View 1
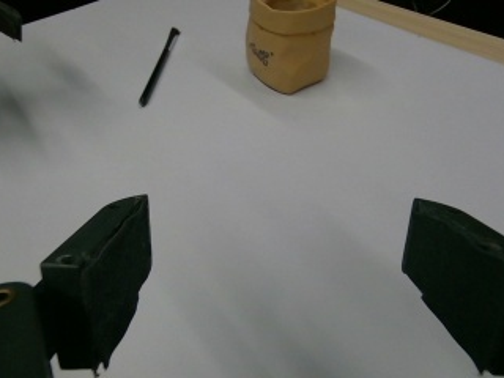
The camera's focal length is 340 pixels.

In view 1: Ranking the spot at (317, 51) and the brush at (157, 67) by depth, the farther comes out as the brush at (157, 67).
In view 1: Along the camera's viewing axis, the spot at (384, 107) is 30.4 cm out.
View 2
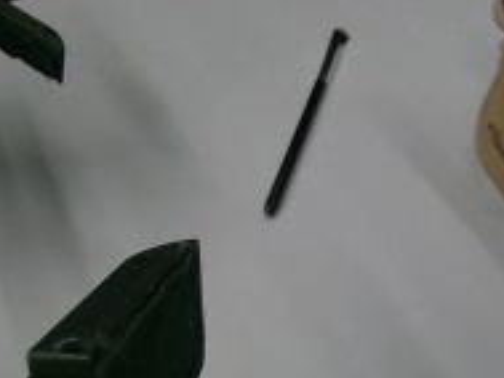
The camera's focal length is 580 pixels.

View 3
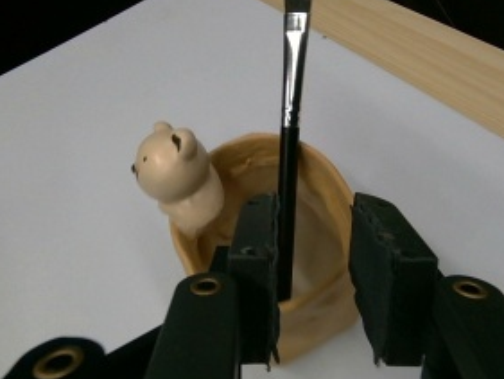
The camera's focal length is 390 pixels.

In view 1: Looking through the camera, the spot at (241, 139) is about 28.9 cm away.
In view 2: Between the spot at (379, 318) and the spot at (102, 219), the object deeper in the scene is the spot at (102, 219).
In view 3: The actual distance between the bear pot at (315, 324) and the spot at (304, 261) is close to 6.4 cm.
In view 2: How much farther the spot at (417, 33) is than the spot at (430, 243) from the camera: 10.5 cm.
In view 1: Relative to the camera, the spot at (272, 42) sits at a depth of 29.4 cm.
